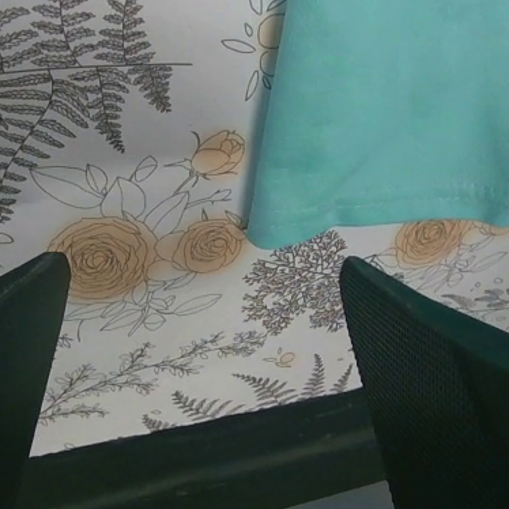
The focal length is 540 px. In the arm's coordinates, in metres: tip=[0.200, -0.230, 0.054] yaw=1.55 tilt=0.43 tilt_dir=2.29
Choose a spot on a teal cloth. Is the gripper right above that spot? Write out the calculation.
Teal cloth: at (464, 67)
Spot straight below the gripper: (162, 191)
Offset right in the image ~ 0.105 m
Offset up in the image ~ 0.035 m
Image right, in the arm's axes = (cos(yaw), sin(yaw)) = (cos(1.55), sin(1.55)) = (0.021, 1.000)
Image up, in the arm's axes = (-sin(yaw), cos(yaw)) = (-1.000, 0.021)
Move = offset right * image right + offset up * image up = 0.105 * (0.021, 1.000) + 0.035 * (-1.000, 0.021) = (-0.033, 0.106) m
Goal = tip + move = (0.200, -0.230) + (-0.033, 0.106) = (0.167, -0.124) m
Length of the move = sqrt((-0.033)**2 + 0.106**2) = 0.111 m
Lined up (within 0.02 m)? 0.111 >= 0.02, so no
